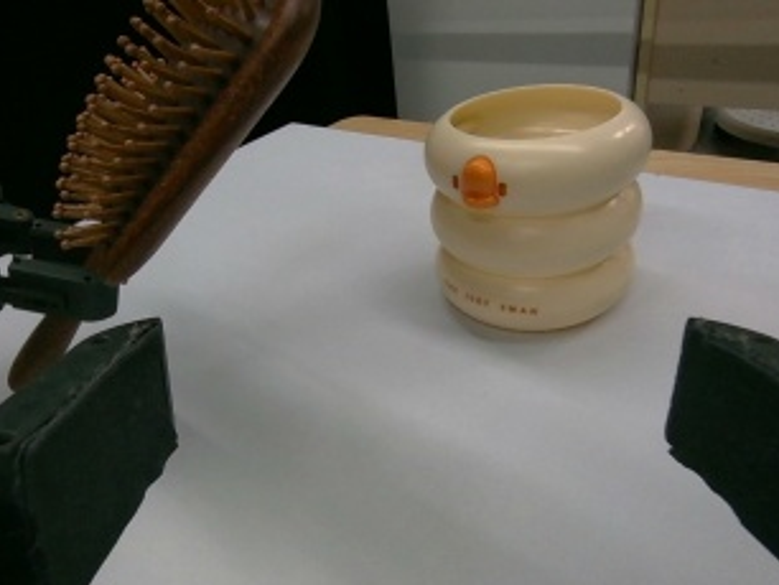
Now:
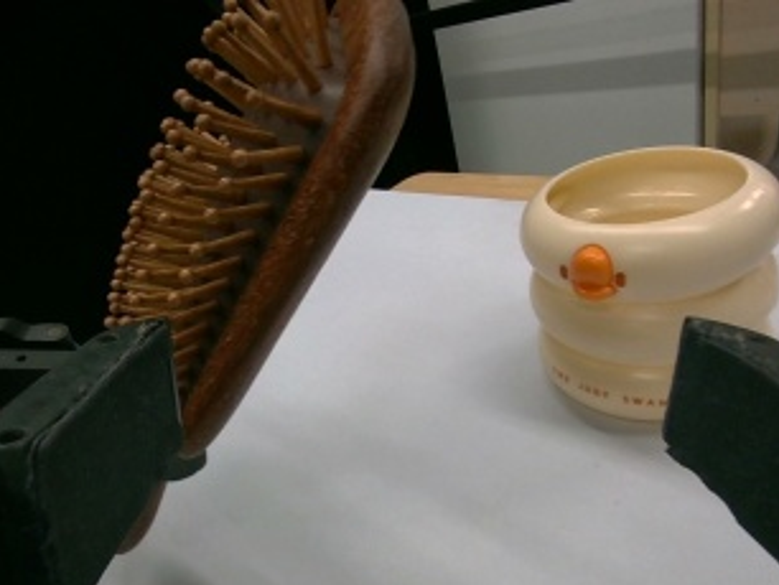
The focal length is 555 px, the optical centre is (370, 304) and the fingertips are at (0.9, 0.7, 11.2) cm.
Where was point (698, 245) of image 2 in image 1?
[573, 164]
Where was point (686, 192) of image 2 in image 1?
[574, 126]
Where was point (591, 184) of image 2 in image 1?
[497, 116]
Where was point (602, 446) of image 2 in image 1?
[481, 351]
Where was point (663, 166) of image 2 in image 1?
[559, 105]
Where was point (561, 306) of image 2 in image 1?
[455, 221]
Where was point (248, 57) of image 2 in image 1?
out of view
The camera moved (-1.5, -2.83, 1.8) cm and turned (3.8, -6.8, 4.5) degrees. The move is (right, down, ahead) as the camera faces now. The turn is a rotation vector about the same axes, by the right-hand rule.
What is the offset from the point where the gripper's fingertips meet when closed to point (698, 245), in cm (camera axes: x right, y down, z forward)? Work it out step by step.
In image 1: (573, 164)
Lens distortion: small
Corrected for the turn = (573, 164) rotated by (-3.8, 6.8, -4.5) degrees = (637, 178)
Shift in y = 178 - 245 = -67 px
Pixels from centre = 178 - 304 = -126 px
Depth = (focal length * move down - pixels from centre * move ahead) / shift = (555 * (-2.83) - (-126) * 1.8) / (-67) = (-1570.65 - (-226.8)) / (-67) = -1343.85 / (-67) = 20.1 cm
Right of the camera = (x - centre x) * depth / focal length = (698 - 370) * 20.1 / 555 = 11.9 cm
Down from the camera = (y - centre y) * depth / focal length = (245 - 304) * 20.1 / 555 = -2.1 cm
From the fingertips = (right, down, depth) - fingertips = (11.9, -2.1, 20.1) - (0.9, 0.7, 11.2) = (11.0, -2.8, 8.9) cm
Would the fingertips close on that exact spot? no
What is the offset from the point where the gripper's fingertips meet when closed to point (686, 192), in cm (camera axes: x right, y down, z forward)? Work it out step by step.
In image 1: (574, 126)
Lens distortion: small
Corrected for the turn = (574, 126) rotated by (-3.8, 6.8, -4.5) degrees = (633, 139)
Shift in x = 633 - 686 = -53 px
Pixels from centre = 633 - 370 = 263 px
Depth = (focal length * move right - pixels from centre * move ahead) / shift = (555 * (-1.5) - 263 * 1.8) / (-53) = (-832.5 - 473.4) / (-53) = -1305.9 / (-53) = 24.6 cm
Right of the camera: about 14.2 cm
Down from the camera: about -5.0 cm
From the fingertips = (right, down, depth) - fingertips = (14.2, -5.0, 24.6) - (0.9, 0.7, 11.2) = (13.3, -5.7, 13.4) cm
Would the fingertips close on that exact spot? no
